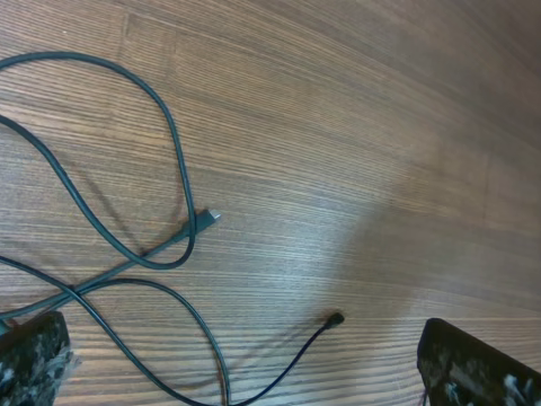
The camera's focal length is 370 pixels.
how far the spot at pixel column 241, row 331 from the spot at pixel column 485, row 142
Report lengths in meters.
Close to 0.423 m.
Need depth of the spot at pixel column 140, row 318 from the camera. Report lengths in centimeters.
Somewhere near 25.5 cm.
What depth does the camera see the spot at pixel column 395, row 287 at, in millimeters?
Looks like 400 mm.
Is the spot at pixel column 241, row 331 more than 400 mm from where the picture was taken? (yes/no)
No.
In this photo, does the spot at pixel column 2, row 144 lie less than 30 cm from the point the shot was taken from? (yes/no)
Yes.
